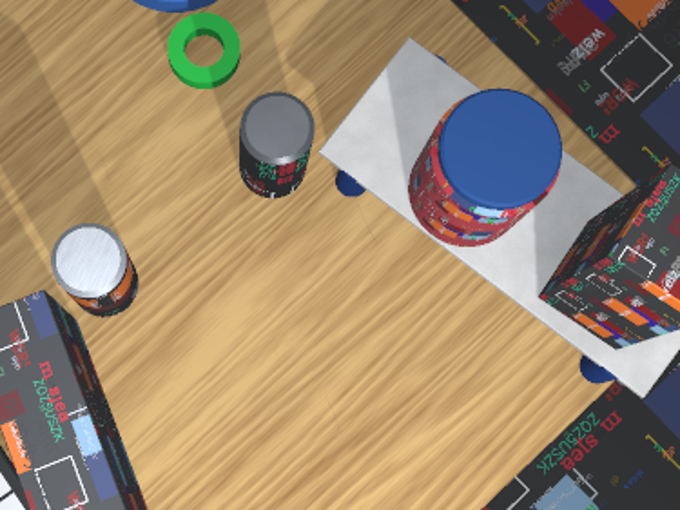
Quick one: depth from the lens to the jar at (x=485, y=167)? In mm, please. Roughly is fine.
920

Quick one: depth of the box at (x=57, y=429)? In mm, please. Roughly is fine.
893

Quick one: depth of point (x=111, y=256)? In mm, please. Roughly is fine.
976

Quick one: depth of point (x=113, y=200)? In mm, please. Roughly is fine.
1117

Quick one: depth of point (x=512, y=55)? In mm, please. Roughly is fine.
1854

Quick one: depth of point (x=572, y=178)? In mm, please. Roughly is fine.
1077

